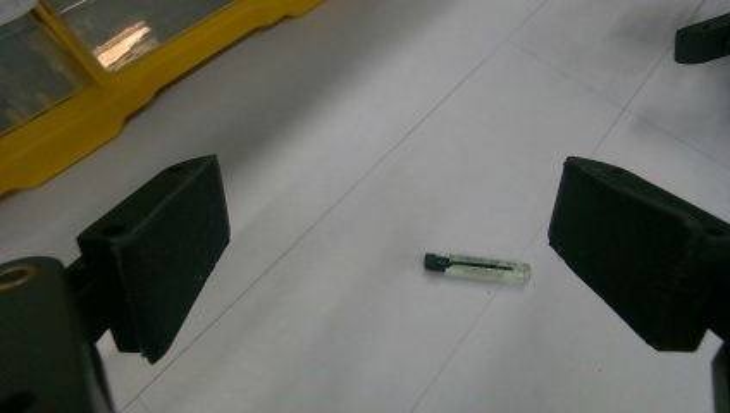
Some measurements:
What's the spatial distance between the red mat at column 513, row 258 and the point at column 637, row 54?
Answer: I don't see a red mat.
For the log: distance between the point at column 393, row 291 and the point at column 267, row 241?
Answer: 69 mm or so.
The point at column 222, row 302 is less than 300 mm from camera, true? True or false?
Answer: true
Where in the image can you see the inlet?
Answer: I can't tell, because I don't see any inlet.
